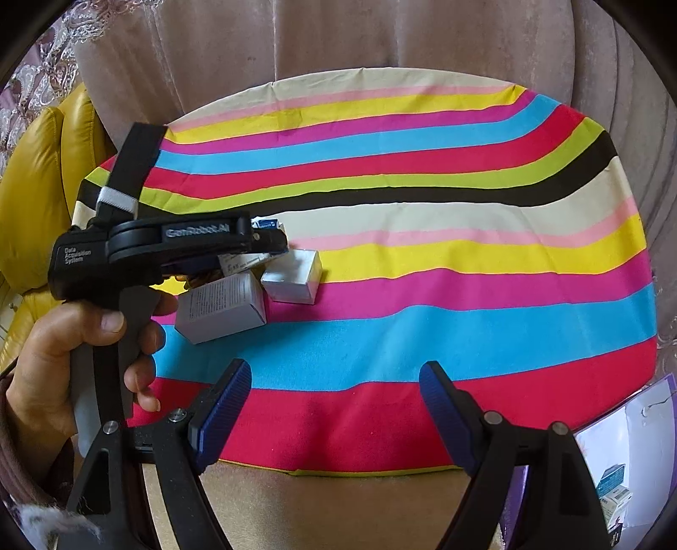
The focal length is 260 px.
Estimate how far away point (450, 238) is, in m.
0.265
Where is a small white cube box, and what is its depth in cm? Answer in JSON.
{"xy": [292, 276], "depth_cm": 22.4}
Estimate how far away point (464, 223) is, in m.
0.279
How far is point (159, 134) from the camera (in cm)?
11.7
